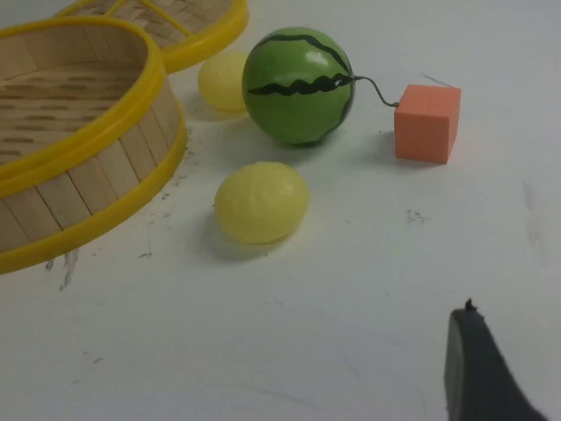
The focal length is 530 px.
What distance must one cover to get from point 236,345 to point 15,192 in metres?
0.152

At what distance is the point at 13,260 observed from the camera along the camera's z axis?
1.107 ft

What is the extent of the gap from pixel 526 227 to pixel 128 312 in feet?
0.743

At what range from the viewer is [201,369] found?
26.6 cm

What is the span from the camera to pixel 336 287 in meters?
0.285

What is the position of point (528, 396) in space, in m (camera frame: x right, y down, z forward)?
(0.107, 0.081, 0.222)

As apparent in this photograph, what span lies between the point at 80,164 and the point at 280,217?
122mm

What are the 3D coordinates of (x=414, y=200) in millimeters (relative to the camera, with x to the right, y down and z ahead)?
(82, -6, 320)

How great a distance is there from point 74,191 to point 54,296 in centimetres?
6.3

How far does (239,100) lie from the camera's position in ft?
1.353

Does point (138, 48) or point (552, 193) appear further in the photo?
point (138, 48)

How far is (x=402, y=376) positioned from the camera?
24.1cm

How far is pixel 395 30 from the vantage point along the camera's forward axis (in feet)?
1.563

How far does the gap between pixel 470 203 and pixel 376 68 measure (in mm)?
175

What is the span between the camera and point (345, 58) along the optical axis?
34.3 centimetres

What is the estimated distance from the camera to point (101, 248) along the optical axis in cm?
34.4

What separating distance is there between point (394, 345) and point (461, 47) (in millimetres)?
287

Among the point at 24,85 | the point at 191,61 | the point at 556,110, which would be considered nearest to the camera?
the point at 556,110

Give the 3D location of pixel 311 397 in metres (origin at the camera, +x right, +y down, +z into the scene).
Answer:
(0.014, 0.086, 0.243)

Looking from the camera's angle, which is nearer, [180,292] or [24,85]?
[180,292]

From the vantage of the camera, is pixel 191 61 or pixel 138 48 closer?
pixel 138 48

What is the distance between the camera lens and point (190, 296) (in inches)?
11.86

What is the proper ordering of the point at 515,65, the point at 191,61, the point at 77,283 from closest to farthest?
the point at 77,283
the point at 515,65
the point at 191,61
